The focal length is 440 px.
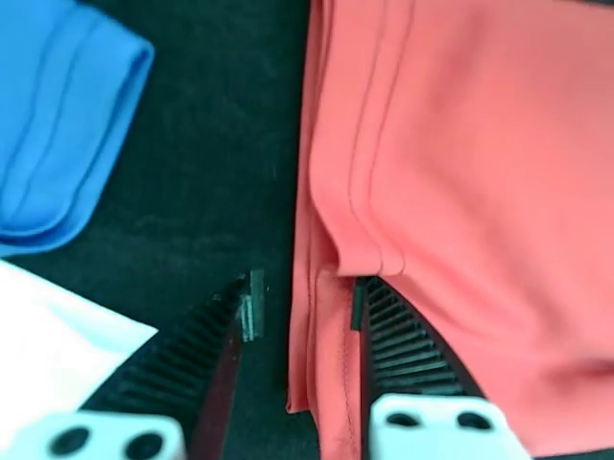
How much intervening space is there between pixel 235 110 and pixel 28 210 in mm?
63

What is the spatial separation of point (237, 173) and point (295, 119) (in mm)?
24

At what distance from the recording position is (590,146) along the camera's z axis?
0.463 feet

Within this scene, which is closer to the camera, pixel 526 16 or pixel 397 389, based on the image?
pixel 397 389

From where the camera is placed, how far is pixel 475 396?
8.5cm

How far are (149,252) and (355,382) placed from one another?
7.8 centimetres

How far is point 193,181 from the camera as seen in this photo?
0.438 feet

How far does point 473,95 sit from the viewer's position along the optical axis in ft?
0.45

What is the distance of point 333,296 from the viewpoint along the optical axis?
0.450 feet

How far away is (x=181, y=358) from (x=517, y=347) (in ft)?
0.42

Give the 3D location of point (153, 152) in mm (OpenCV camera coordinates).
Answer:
(-43, -21, 130)

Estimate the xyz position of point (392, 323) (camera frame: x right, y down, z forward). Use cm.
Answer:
(2.4, 2.5, 10.8)

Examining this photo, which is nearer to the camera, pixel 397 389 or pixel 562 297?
pixel 397 389

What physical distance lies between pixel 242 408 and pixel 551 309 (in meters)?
0.12

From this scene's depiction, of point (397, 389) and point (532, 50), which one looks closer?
point (397, 389)

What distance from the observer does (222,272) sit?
14.3 centimetres

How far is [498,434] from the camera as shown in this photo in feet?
0.25

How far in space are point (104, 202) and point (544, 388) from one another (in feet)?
0.56

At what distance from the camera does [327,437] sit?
145mm

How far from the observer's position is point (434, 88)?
13.7 cm

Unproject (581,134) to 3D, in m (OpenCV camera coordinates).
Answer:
(0.092, -0.029, 0.140)
